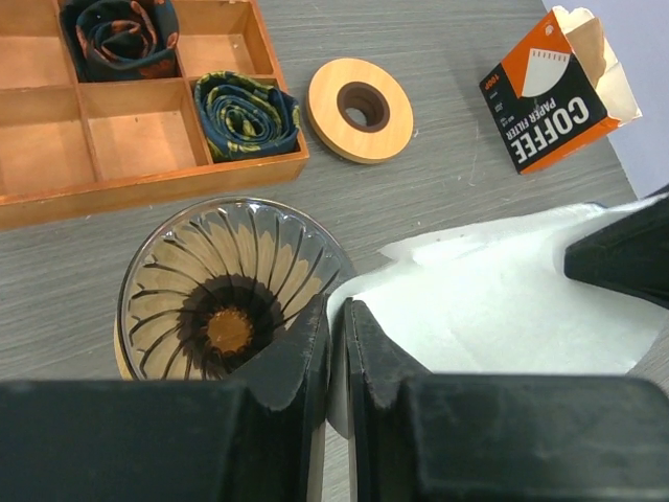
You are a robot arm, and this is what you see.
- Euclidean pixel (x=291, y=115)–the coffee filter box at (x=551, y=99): 30.2cm
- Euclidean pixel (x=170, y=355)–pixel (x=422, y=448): 20.7cm
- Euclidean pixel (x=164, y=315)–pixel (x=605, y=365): 19.4cm
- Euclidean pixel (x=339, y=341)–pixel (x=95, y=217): 32.5cm
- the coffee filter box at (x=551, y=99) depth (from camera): 49.7cm
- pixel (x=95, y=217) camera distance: 37.6cm
